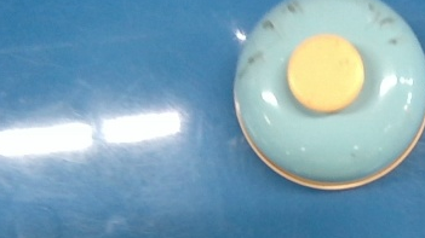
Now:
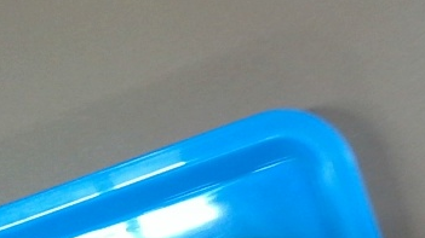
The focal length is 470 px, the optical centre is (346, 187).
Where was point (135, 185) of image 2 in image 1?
out of view
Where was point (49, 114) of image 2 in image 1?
out of view
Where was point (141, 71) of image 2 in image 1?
out of view
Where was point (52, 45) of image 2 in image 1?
out of view
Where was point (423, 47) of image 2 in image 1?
out of view
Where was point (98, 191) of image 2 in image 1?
out of view
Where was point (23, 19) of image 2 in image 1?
out of view
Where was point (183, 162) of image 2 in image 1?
out of view
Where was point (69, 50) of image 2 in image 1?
out of view
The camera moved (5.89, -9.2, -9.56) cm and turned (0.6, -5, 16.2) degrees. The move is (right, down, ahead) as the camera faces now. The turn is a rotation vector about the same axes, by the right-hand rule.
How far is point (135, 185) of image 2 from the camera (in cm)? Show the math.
In image 1: out of view, so can't triangulate
Depth by eye ≈ 23.1 cm
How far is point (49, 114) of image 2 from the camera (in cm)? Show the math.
In image 1: out of view, so can't triangulate
Depth by eye ≈ 26.7 cm
